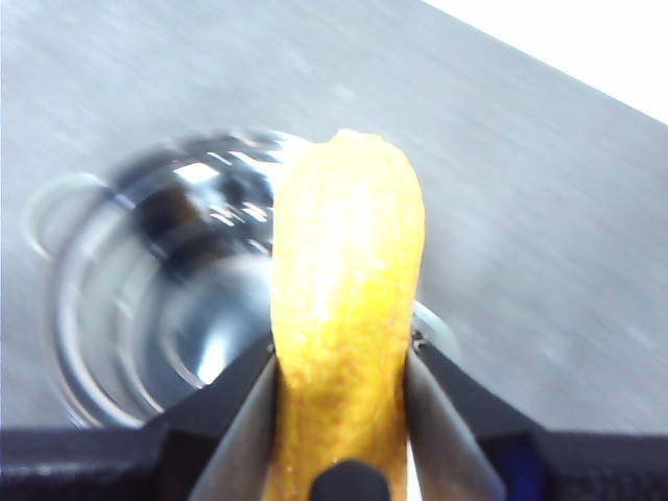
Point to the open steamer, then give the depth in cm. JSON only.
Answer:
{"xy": [158, 303], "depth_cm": 37.2}

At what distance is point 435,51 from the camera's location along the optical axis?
585 millimetres

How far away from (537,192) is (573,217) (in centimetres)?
4.4

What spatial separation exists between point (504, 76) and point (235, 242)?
39.4 cm

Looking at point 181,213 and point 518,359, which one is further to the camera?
point 518,359

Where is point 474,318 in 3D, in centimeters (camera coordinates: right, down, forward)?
(12.3, 6.5, 43.9)

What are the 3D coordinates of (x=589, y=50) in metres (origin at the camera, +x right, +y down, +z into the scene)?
(0.288, -0.232, 0.552)

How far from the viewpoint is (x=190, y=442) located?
0.075 metres

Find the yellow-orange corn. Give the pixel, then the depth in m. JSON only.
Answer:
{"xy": [344, 283], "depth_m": 0.101}

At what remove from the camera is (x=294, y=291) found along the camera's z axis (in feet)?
0.345

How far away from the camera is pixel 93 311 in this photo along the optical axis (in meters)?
0.317

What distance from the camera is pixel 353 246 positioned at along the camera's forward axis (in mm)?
102

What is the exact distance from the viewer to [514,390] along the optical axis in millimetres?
413

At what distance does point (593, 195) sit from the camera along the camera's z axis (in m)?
0.505

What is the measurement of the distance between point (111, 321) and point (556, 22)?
22.12 inches

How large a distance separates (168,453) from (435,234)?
428 mm

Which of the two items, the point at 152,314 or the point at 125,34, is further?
the point at 125,34

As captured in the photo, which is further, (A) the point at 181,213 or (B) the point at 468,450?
(A) the point at 181,213

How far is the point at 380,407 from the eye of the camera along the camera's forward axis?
10.7 centimetres
